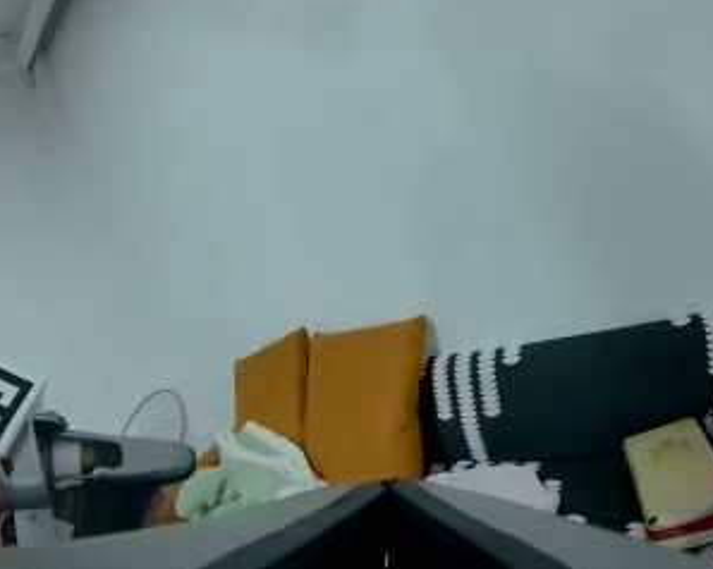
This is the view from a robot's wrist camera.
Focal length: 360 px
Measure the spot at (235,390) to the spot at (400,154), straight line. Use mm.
1338
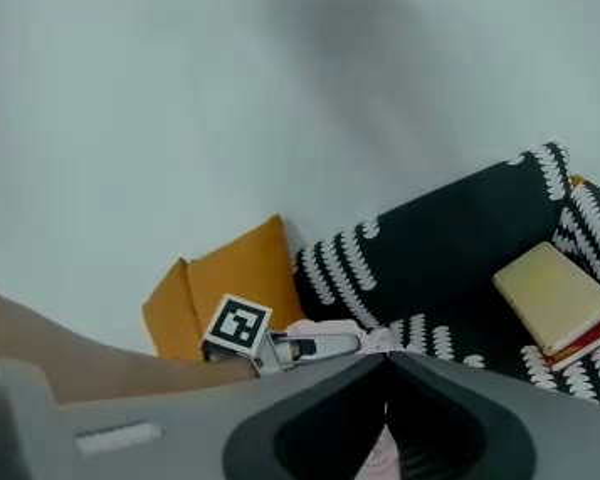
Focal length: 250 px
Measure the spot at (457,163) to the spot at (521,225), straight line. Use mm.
254
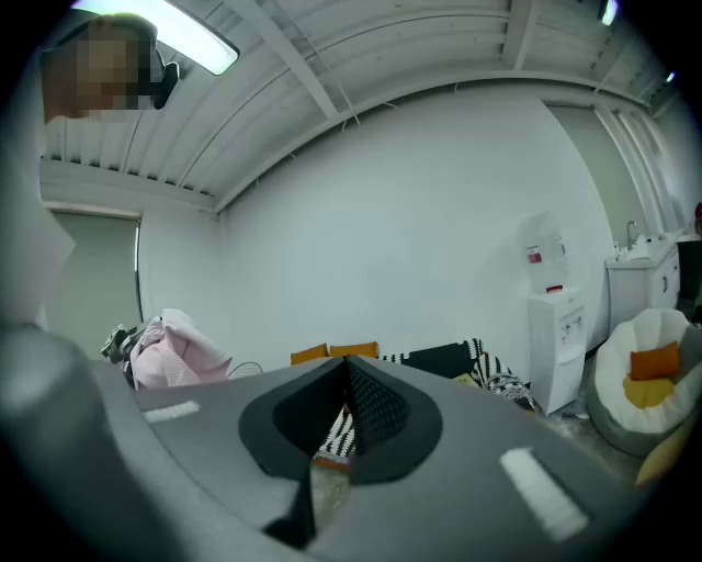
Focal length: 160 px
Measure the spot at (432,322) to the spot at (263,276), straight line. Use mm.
2006
